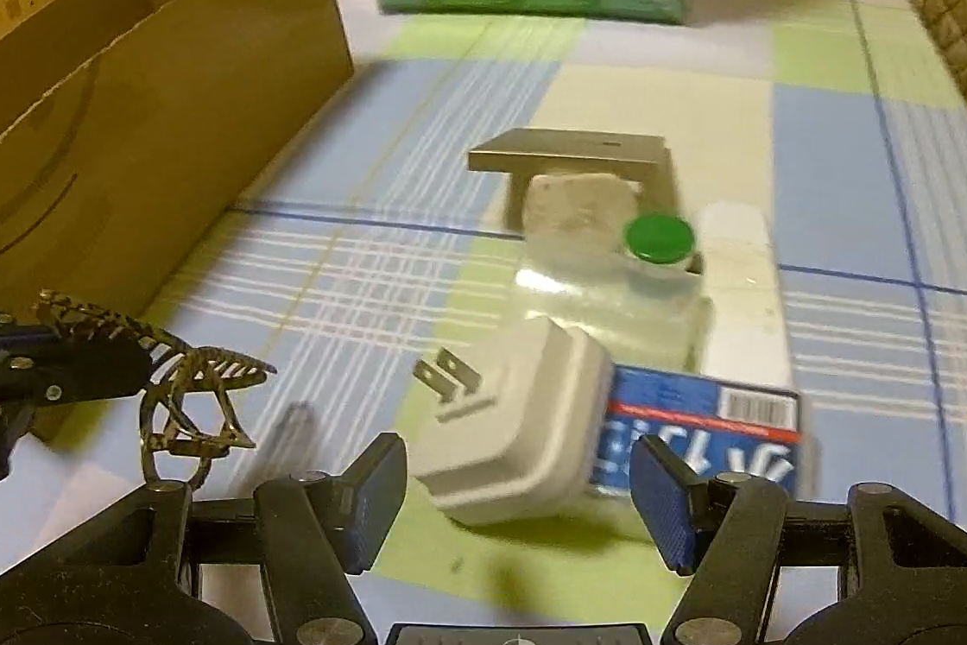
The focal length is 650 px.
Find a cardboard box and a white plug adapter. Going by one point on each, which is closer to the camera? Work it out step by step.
Cardboard box: pixel (80, 154), depth ≈ 24.7 cm
White plug adapter: pixel (508, 442), depth ≈ 18.1 cm
Compare the depths: 18.1 < 24.7
Closer to the camera: white plug adapter
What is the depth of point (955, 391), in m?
0.228
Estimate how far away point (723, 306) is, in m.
0.255
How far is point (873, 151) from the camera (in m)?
0.336
